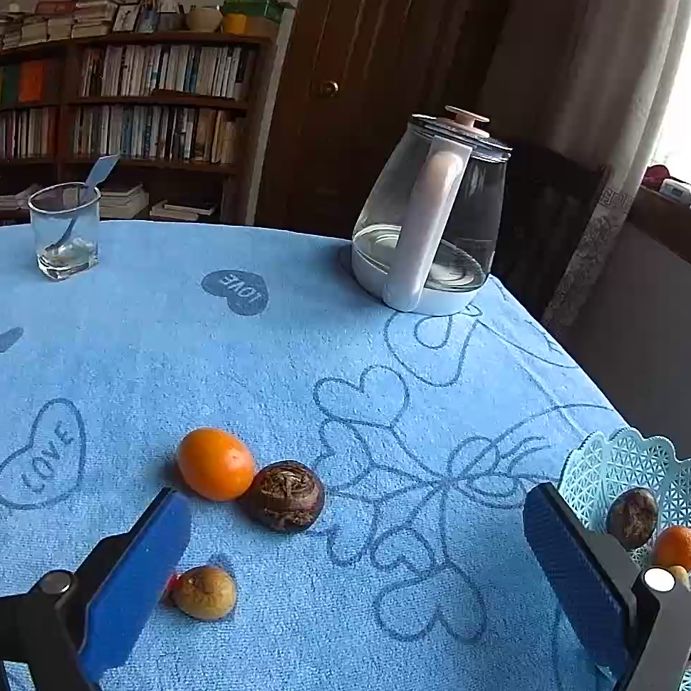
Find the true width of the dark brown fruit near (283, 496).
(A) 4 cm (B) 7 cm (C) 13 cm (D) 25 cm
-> A
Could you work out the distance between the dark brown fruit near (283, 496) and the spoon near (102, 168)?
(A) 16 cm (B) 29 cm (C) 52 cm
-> B
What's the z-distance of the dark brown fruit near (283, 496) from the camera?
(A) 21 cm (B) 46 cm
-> A
